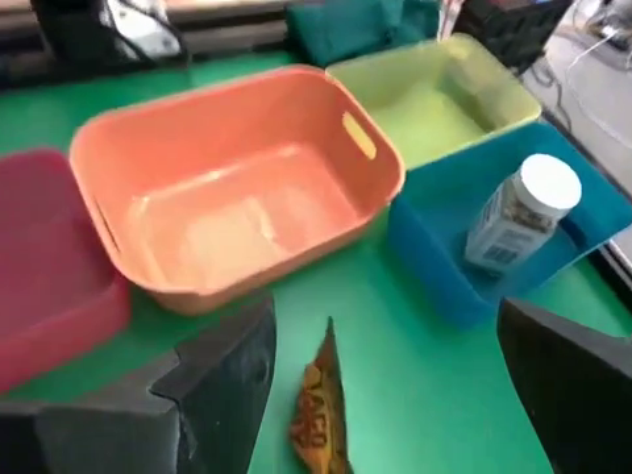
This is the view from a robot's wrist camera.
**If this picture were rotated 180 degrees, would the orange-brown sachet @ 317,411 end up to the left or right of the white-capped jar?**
right

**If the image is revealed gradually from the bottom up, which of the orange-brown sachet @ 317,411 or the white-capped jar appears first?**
the orange-brown sachet

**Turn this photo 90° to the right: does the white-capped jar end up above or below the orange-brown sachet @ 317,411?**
below

